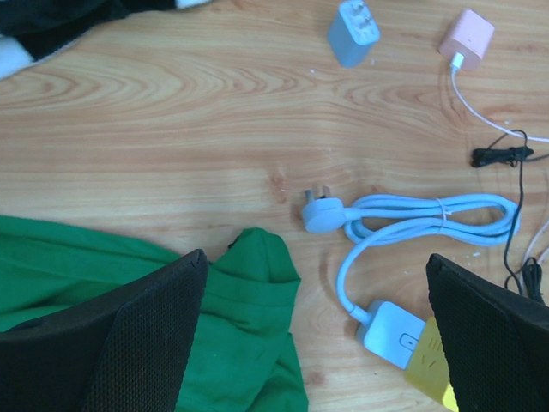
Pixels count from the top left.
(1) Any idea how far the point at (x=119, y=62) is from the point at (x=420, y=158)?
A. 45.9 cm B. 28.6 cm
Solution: B
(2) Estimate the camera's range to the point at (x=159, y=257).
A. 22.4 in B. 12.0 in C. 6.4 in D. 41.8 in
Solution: B
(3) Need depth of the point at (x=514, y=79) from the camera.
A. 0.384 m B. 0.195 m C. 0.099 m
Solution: A
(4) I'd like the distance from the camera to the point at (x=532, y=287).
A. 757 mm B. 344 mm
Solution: B
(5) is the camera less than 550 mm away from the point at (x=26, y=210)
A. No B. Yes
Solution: B
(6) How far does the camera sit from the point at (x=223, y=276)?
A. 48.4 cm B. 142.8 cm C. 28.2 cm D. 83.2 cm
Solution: C
